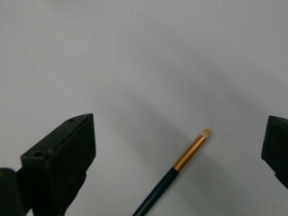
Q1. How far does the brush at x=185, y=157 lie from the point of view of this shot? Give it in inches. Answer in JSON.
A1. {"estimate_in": 6.4}

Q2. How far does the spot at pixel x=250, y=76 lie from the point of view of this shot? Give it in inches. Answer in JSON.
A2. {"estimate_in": 6.9}

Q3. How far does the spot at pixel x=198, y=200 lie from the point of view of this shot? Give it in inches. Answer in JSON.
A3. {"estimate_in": 6.0}

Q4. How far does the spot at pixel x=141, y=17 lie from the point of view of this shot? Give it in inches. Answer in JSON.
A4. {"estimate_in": 8.5}

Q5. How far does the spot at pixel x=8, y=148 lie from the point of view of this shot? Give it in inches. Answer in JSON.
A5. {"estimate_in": 7.6}

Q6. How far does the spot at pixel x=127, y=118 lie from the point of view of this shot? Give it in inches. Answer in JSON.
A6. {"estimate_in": 7.2}

